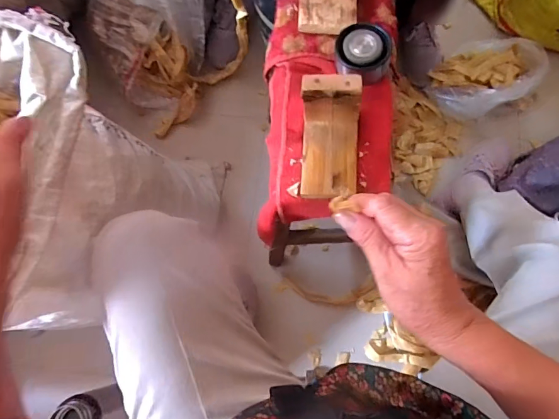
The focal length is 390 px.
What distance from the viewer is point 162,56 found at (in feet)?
3.084

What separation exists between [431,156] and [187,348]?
0.697 metres

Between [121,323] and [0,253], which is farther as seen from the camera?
[121,323]

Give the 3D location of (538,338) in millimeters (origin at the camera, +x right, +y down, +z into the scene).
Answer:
(292, 146, 417)

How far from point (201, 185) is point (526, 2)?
2.868 ft

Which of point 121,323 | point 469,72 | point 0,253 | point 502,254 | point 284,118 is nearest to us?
point 0,253

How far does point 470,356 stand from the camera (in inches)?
10.77

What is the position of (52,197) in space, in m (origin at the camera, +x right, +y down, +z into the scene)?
(-0.224, -0.012, 0.414)

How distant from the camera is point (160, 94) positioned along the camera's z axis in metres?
0.978

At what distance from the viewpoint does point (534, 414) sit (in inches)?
10.49

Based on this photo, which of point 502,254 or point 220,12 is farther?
point 220,12

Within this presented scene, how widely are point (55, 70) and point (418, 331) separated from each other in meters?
0.440

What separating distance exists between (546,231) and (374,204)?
36.6 cm

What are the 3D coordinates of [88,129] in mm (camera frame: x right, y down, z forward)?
(-244, -103, 531)

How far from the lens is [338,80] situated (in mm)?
384

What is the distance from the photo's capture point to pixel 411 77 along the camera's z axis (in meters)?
0.947

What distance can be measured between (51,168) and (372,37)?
366 millimetres

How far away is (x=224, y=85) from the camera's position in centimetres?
100.7

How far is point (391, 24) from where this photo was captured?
49.2 centimetres

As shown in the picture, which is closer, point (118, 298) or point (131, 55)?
point (118, 298)

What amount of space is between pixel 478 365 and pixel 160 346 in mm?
294

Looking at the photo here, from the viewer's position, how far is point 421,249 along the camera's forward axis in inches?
10.72

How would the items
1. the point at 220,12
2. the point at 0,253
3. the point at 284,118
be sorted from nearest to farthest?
the point at 0,253 < the point at 284,118 < the point at 220,12
